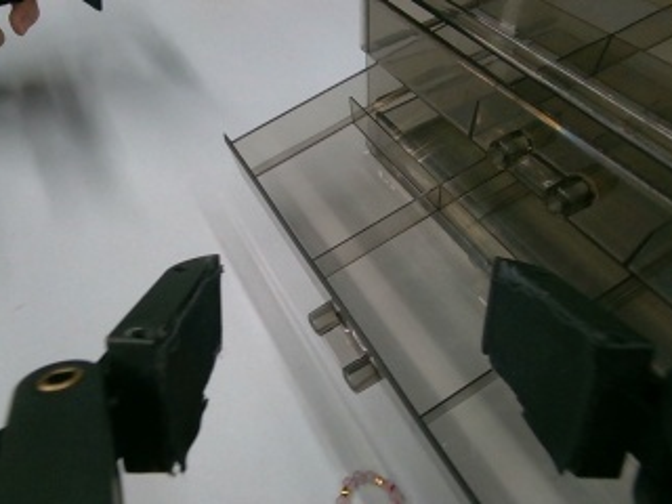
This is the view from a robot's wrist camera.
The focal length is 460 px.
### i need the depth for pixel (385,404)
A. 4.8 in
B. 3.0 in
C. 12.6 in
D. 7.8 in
D

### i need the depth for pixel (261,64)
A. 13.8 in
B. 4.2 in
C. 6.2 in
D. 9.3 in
A

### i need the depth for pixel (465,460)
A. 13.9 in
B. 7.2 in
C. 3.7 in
B

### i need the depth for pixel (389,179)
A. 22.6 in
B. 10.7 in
B

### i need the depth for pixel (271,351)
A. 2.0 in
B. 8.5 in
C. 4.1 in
B

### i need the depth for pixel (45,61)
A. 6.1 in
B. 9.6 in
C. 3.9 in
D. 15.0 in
D

